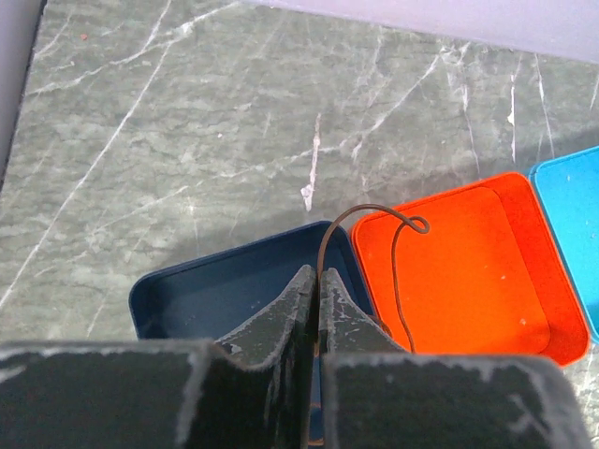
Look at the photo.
<question>How far from the camera would you say the orange tray at pixel [474, 253] is (cm)?</question>
<answer>40.6 cm.</answer>
<question>what depth is the navy tray at pixel [222, 290] at
(Unit: cm)</question>
<answer>38.3 cm.</answer>
<question>Estimate how far the orange tray at pixel [474, 253] lies from the navy tray at pixel [222, 290] in the physical scene. (Unit: cm)</question>
<answer>25.7 cm.</answer>
<question>i need the depth for the spot at pixel [582, 388]
(Unit: cm)</question>
<answer>39.0 cm.</answer>
<question>Find the distance between the spot at pixel [137, 75] and the camera. (Unit: cm)</question>
<answer>41.7 cm.</answer>
<question>what depth is the spot at pixel [136, 180] at
(Unit: cm)</question>
<answer>39.8 cm.</answer>
